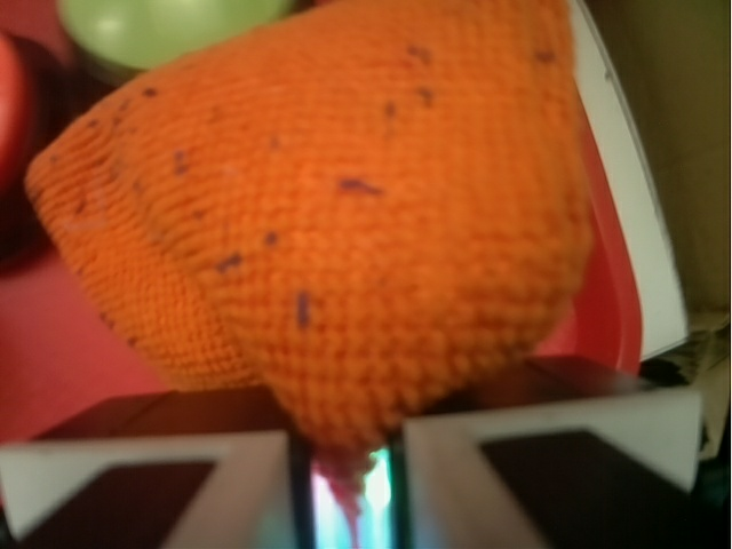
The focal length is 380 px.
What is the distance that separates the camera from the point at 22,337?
0.123 metres

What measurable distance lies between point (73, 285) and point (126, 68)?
0.074 meters

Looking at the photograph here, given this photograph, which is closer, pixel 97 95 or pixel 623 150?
pixel 97 95

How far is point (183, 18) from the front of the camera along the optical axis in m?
0.100

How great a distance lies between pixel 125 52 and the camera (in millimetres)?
100

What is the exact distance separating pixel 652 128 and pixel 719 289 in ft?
0.262

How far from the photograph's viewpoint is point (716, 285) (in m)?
0.154

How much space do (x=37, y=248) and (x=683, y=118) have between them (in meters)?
0.263

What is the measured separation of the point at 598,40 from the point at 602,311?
0.427 ft

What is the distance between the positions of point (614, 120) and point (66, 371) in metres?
0.245

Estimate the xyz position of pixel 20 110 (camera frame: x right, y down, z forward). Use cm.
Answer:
(-8.9, -4.6, 9.3)

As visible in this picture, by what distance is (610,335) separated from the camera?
0.453ft

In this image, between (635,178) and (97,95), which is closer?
(97,95)

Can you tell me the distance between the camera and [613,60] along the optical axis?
0.166 m

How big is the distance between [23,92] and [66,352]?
84mm

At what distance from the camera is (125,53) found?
100 mm

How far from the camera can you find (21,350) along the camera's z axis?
0.122m

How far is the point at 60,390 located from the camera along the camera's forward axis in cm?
12.4

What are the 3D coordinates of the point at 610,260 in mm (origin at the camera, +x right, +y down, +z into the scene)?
(97, -7, 135)

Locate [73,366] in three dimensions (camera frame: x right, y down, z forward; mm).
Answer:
(-95, 30, 125)

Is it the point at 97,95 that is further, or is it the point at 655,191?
the point at 655,191
